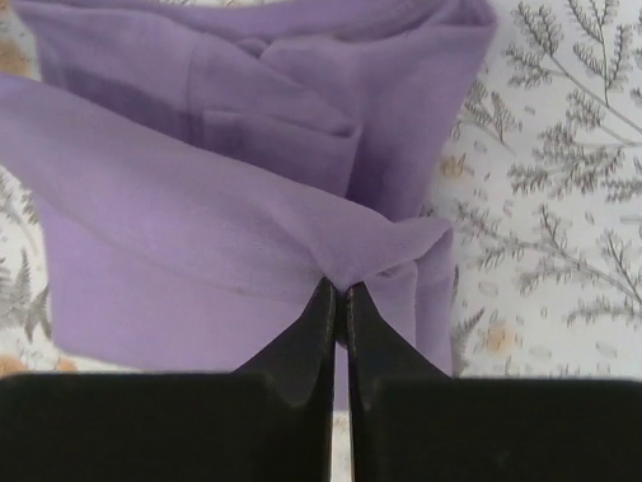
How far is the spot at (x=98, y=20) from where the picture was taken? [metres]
0.256 m

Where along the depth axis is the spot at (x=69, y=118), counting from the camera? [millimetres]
216 mm

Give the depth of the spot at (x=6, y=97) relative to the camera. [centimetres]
22.5 cm

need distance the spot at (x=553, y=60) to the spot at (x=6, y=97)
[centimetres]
24.1 cm

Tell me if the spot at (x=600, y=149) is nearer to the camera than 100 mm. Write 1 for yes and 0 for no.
0

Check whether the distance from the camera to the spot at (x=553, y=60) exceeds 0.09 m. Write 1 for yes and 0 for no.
1

